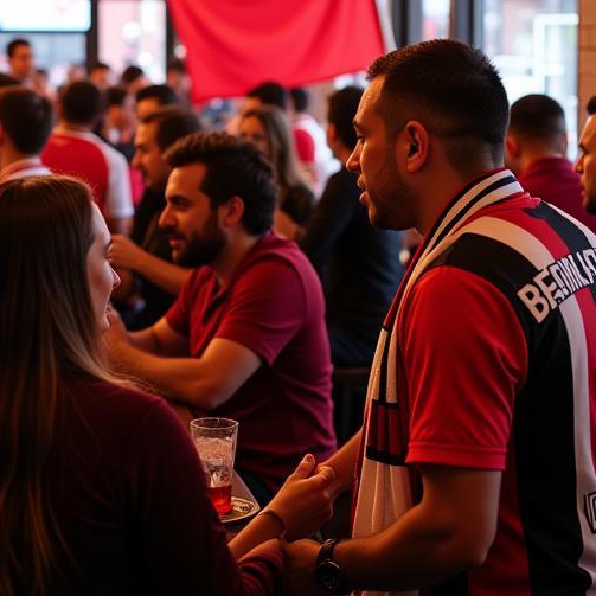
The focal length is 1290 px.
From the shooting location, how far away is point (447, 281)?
1.84 metres

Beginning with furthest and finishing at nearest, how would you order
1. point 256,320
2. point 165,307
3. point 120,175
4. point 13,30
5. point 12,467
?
point 13,30 > point 120,175 > point 165,307 > point 256,320 > point 12,467

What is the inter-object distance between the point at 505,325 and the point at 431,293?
11 centimetres

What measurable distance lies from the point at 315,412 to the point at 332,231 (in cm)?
164

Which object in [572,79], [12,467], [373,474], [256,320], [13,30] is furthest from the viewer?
[13,30]

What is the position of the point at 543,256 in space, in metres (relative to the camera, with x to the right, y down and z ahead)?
(0.35, -0.06, 1.89)

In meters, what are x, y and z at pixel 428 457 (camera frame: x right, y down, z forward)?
(0.18, 0.22, 1.78)

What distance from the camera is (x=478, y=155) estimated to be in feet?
6.56

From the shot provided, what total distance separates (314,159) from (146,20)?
24.6 feet

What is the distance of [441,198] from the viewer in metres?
2.01

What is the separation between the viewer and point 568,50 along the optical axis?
754 centimetres

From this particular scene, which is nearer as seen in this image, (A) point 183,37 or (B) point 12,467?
(B) point 12,467

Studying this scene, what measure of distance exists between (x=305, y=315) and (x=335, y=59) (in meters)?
4.68

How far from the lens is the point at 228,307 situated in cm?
308

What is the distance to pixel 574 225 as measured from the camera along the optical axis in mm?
2010

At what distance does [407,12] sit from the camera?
30.3 ft

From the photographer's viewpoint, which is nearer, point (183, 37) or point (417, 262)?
point (417, 262)

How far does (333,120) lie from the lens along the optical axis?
5091 millimetres

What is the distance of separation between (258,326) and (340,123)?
219 cm

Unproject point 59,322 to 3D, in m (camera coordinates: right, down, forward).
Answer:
(-0.31, 0.03, 1.66)

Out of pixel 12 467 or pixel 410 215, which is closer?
pixel 12 467

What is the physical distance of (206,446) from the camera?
90.4 inches

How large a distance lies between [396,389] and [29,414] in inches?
22.8
